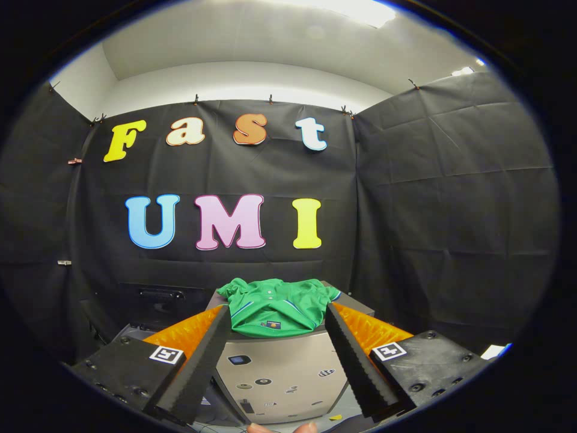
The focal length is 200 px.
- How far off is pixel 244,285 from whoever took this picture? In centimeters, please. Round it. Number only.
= 51
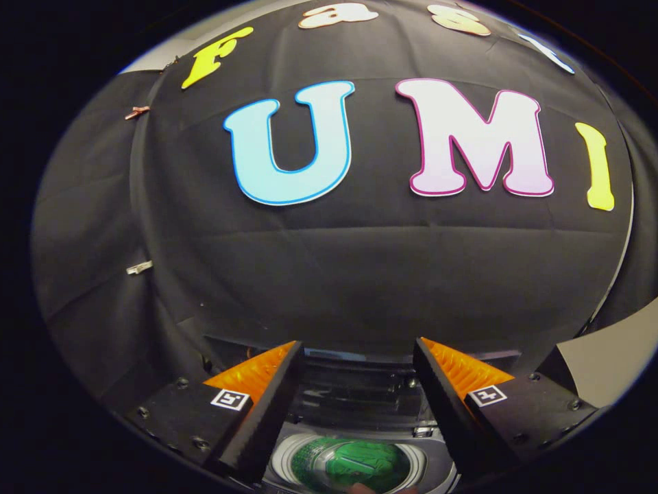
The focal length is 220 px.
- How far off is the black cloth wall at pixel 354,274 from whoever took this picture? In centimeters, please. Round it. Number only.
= 50
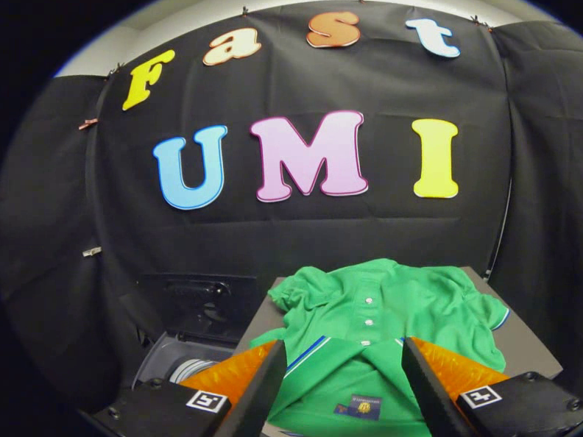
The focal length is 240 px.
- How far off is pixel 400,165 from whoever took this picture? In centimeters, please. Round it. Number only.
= 67
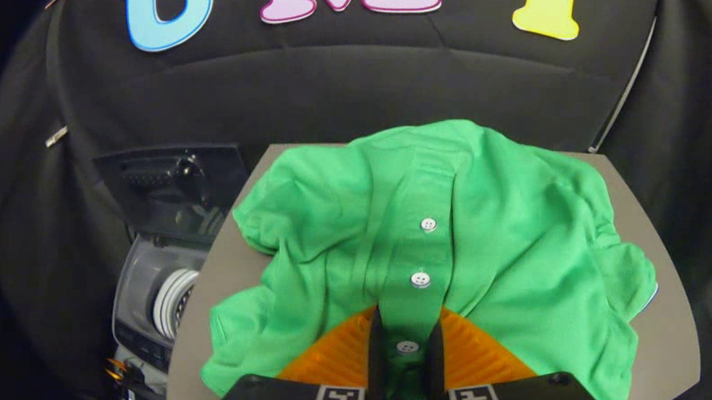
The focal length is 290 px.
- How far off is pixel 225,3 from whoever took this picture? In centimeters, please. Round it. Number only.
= 44
